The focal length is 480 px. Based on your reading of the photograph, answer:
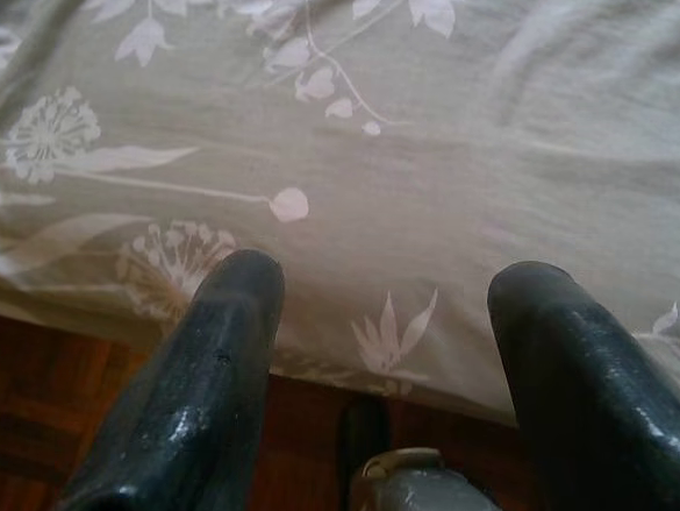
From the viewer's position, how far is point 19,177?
288 millimetres

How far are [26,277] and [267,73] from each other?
19.8 cm

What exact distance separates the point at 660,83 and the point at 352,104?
0.190m

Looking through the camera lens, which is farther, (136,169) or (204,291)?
(136,169)

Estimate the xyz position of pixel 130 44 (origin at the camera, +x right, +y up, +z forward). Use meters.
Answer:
(-0.129, 0.130, 0.292)

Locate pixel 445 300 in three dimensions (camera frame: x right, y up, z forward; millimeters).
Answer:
(60, -26, 270)

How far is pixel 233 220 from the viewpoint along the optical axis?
0.277 meters

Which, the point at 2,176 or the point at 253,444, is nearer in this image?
the point at 253,444

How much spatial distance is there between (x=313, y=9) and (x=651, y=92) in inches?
8.44

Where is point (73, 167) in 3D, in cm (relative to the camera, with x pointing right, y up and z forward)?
(-15.9, 5.3, 28.4)

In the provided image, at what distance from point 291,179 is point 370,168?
4.7cm

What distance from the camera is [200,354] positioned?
6.3 cm

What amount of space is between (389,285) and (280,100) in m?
0.129

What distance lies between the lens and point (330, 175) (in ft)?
0.907

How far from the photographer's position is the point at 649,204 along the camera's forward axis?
0.882 ft

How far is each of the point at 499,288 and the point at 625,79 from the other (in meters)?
0.257

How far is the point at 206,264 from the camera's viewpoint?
0.281 metres

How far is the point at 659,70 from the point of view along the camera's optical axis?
0.926ft

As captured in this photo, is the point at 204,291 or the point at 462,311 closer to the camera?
the point at 204,291

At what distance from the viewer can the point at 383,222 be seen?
272 mm

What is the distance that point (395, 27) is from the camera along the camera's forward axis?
290 mm
